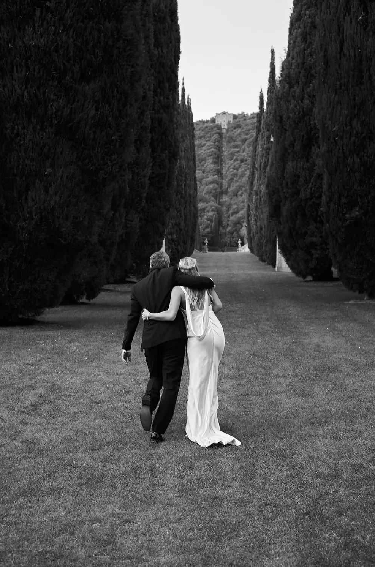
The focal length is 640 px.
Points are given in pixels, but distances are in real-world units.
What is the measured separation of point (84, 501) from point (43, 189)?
7615mm

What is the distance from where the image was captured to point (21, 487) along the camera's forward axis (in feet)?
14.8

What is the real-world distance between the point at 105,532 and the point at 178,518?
47 cm

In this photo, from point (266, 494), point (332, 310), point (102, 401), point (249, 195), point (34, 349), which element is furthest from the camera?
point (249, 195)

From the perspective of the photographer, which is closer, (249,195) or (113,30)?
(113,30)

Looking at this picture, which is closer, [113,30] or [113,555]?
[113,555]

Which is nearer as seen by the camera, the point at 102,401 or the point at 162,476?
the point at 162,476

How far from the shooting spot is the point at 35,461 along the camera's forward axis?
506 cm

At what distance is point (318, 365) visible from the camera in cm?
874

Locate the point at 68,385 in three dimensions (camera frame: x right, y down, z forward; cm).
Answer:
(-142, 122, 766)

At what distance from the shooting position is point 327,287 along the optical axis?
2113cm

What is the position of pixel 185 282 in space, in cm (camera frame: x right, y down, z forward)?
(-2, -1, 541)

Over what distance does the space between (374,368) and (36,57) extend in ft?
24.6

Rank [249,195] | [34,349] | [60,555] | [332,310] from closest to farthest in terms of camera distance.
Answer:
[60,555], [34,349], [332,310], [249,195]

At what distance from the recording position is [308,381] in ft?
25.7

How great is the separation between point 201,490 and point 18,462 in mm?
1532

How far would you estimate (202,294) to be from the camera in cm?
552

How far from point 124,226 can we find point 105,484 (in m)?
13.3

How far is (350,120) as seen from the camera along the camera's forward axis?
593 inches

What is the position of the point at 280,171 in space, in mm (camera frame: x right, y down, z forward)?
(3178, -3815, 21956)

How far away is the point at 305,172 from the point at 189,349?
1627 cm

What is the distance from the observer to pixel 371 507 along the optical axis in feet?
13.5

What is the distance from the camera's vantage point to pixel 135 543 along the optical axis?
3.62m
